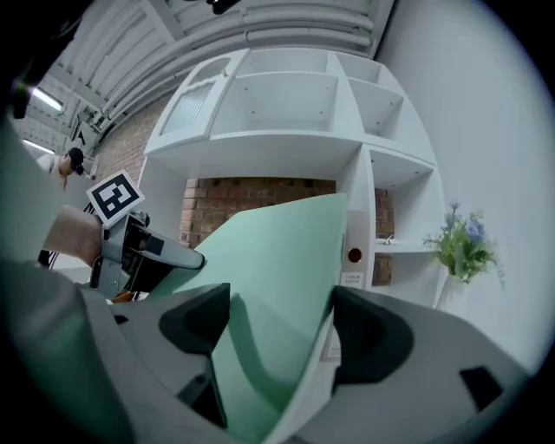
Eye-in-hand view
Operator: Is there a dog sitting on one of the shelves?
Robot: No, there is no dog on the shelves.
Operator: Need the camera-distance difference: the flat pale-green folder at (278, 269) minus point (274, 317).
Robot: 0.9 inches
Operator: How far is point (267, 265) from me, looking through this camera?
Robot: 4.1 inches
Operator: When you look at this picture and think about how far things are from the camera, which would you say is nearer, point (174, 257) or point (356, 279)?
Robot: Point (174, 257)
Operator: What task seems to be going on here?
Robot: Handling a flat item by the shelves
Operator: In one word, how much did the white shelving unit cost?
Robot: Unknown
